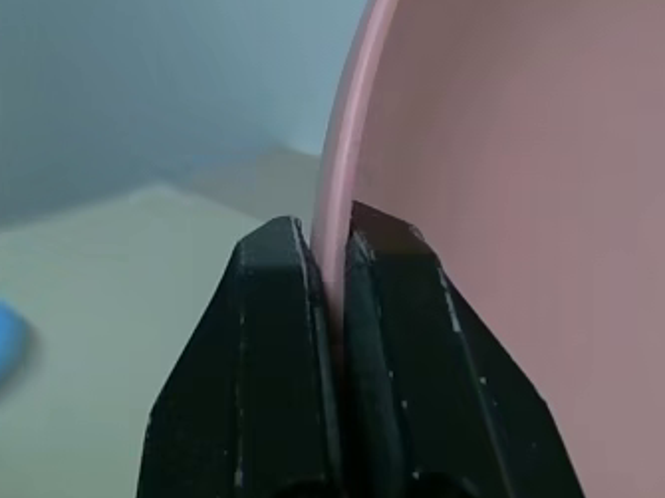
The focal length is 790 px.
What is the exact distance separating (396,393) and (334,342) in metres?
0.013

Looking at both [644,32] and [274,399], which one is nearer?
[274,399]

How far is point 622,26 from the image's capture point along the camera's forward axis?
0.143 meters

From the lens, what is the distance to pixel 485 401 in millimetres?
67

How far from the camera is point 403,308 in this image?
72mm

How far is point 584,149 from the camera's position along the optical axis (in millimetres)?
138

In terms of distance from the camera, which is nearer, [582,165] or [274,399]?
[274,399]

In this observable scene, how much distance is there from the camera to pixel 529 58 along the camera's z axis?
0.426 ft

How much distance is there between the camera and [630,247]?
14.4 cm

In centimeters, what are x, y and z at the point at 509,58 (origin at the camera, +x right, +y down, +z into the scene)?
(2.8, -3.0, 12.7)

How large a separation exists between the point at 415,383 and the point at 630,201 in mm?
92

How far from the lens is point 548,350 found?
13.3 cm

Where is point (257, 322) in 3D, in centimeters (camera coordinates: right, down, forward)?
(-0.7, 0.7, 7.1)

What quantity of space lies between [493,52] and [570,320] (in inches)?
1.81

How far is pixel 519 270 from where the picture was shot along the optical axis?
128 mm

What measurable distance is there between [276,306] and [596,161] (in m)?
0.087

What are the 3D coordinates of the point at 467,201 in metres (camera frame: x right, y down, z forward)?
(0.020, -0.007, 0.122)

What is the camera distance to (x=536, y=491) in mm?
64

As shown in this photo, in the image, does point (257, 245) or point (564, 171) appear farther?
point (564, 171)
